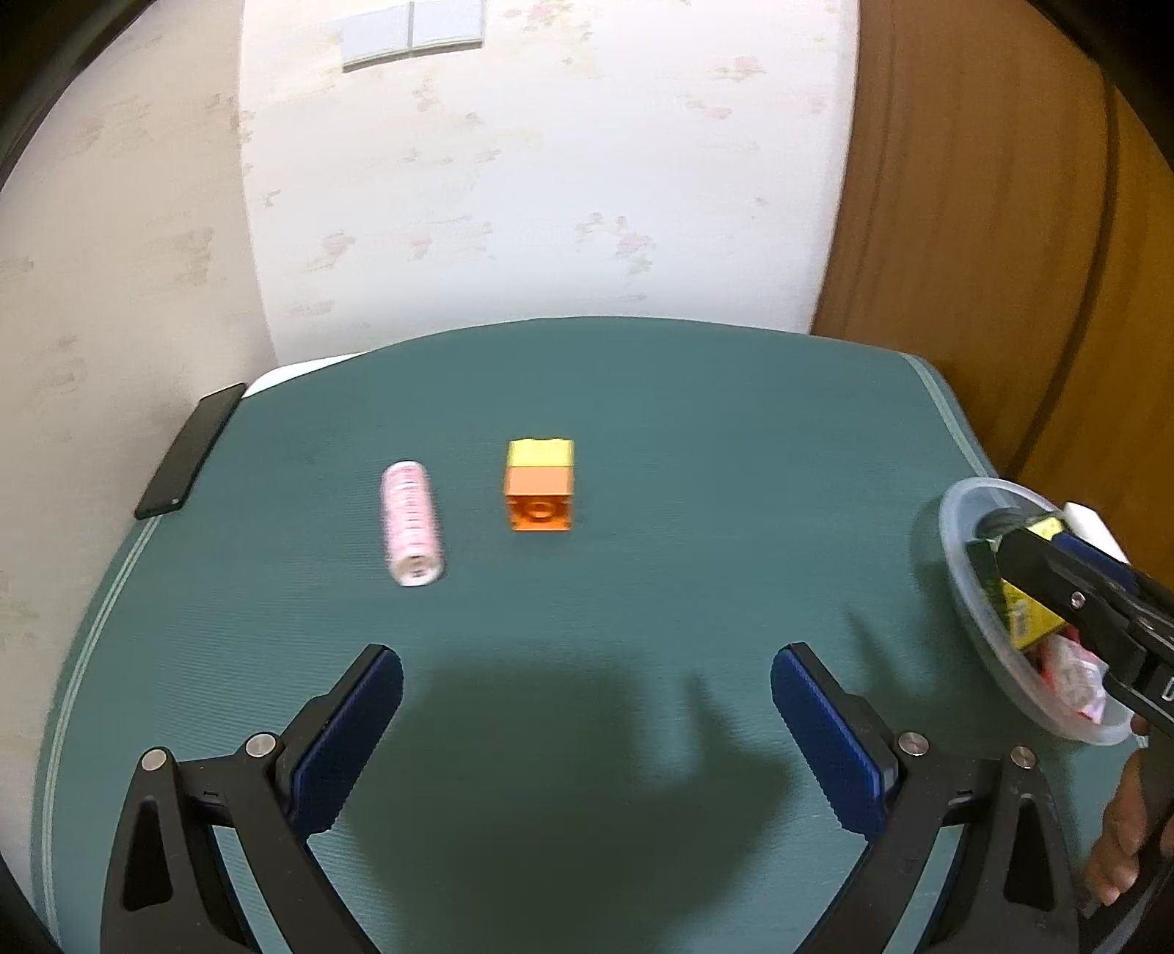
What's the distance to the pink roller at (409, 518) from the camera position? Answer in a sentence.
The camera is 21.1 cm from the pink roller at (409, 518).
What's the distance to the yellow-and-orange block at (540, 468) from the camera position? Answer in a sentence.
The camera is 22.8 cm from the yellow-and-orange block at (540, 468).
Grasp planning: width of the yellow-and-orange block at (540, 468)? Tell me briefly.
Somewhere near 3.4 cm.
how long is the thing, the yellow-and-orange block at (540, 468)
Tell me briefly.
close to 4.8 cm
